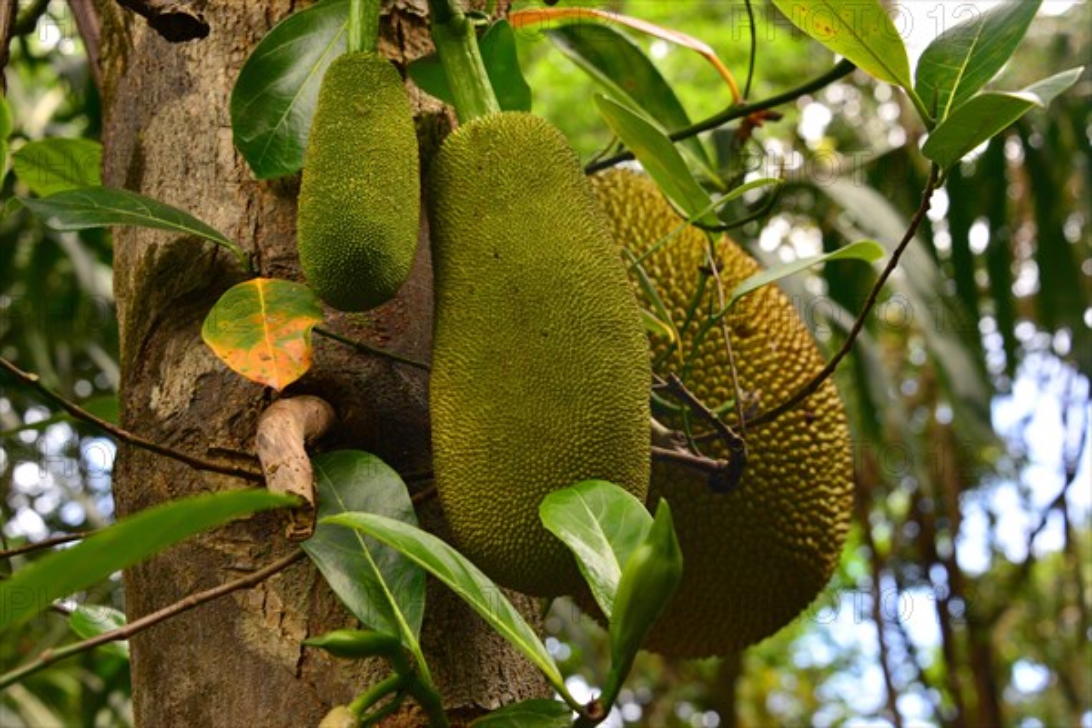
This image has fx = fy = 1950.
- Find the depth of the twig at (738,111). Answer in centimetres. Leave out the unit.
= 153.7
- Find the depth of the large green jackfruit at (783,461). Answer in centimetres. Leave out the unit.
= 171.5
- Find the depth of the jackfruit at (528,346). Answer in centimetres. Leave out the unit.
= 117.8
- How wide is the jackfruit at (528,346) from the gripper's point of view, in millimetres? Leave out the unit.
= 129
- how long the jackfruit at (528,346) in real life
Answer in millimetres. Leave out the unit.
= 293
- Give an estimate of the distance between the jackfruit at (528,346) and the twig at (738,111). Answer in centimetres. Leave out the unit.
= 43.7
